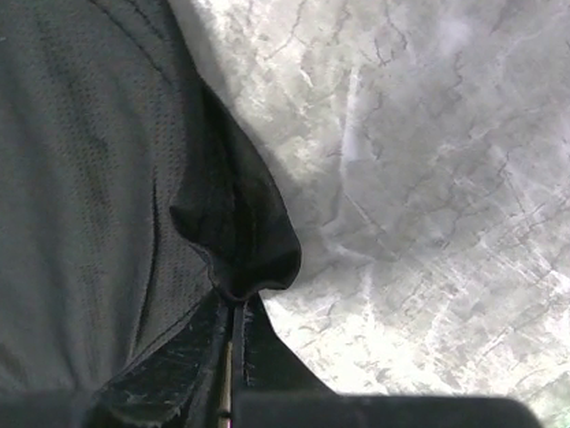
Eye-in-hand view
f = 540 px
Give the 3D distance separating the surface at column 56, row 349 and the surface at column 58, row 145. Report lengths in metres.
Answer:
Roughly 0.080 metres
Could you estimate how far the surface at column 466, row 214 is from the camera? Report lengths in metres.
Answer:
Roughly 0.127 metres
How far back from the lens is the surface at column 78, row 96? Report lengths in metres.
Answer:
Roughly 0.124 metres
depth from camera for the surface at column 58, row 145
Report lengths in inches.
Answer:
Roughly 5.2 inches
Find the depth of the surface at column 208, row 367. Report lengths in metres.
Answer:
Roughly 0.087 metres
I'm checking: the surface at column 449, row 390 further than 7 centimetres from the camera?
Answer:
Yes
